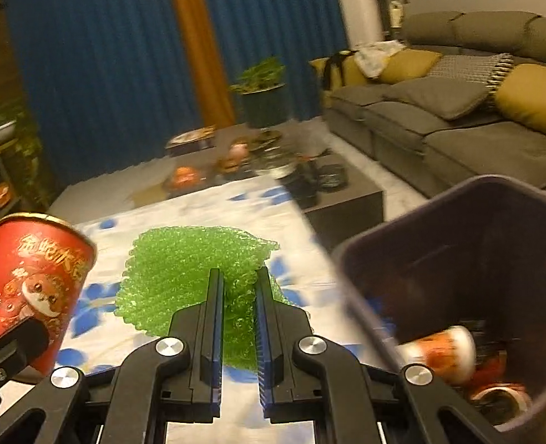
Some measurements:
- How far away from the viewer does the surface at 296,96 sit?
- It's roughly 327.0 centimeters from the lens.
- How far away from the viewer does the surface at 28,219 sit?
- It's roughly 15.8 centimeters from the lens.
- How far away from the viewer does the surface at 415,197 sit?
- It's roughly 167.8 centimeters from the lens.
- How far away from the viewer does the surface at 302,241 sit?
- It's roughly 42.7 centimeters from the lens.
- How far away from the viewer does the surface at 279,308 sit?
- It's roughly 10.2 centimeters from the lens.
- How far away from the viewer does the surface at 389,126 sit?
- It's roughly 169.8 centimeters from the lens.
